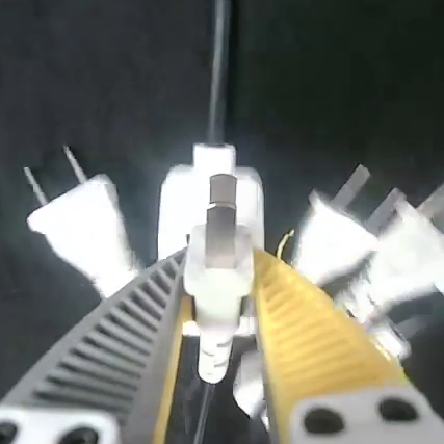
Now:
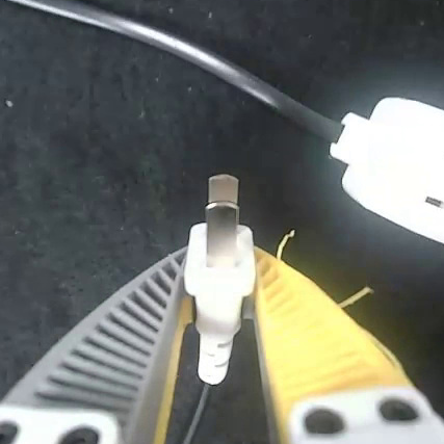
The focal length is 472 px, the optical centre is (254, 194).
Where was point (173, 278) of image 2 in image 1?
on the gripper
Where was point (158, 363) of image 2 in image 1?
on the gripper
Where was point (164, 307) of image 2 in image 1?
on the gripper
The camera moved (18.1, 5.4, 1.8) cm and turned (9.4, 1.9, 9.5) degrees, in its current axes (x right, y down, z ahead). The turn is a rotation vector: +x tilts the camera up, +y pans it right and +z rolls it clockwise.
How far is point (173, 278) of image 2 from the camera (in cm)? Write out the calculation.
Same point in image 1: it moves with the camera, so can't triangulate
Depth ≈ 11.1 cm
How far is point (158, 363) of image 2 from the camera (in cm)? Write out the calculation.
Same point in image 1: it moves with the camera, so can't triangulate
Depth ≈ 8.9 cm
